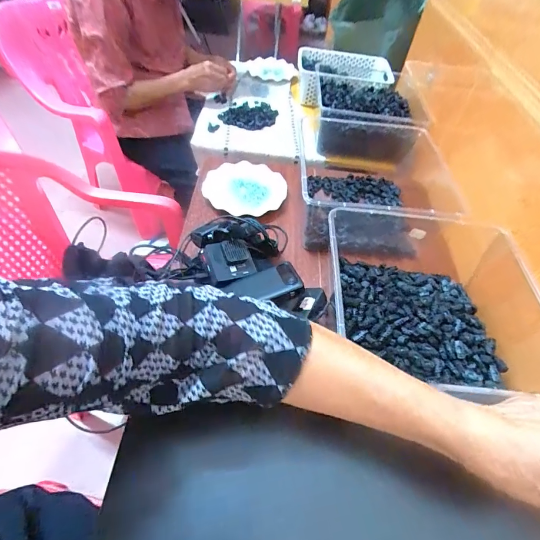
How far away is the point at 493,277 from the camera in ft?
2.031

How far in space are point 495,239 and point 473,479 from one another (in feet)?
1.503

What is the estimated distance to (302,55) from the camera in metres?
1.277

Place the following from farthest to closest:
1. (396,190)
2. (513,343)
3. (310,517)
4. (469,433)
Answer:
(396,190), (513,343), (310,517), (469,433)

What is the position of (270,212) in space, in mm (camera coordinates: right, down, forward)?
(2, -129, 748)

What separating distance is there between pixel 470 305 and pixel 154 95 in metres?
1.189

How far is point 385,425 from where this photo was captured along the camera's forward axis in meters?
0.236

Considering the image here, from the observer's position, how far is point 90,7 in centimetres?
89.0

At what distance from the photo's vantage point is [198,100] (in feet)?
4.009

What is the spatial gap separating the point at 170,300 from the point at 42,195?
762 mm

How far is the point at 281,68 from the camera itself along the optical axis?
4.667 ft

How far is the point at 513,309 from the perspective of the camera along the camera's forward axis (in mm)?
582

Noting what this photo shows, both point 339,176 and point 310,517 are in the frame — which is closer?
point 310,517

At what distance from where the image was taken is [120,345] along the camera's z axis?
7.54 inches

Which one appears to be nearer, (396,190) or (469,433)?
(469,433)

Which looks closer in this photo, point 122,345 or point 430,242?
point 122,345

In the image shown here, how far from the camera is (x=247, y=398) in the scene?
0.238m

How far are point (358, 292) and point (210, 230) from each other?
28.6cm

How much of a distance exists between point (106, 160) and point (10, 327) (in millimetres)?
1273

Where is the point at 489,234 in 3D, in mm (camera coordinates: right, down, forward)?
(402, -65, 610)

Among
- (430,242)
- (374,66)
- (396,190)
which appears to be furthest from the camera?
(374,66)

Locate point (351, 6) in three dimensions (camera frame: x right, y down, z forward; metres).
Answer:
(0.318, -1.030, 1.301)

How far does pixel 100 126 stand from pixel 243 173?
626 mm
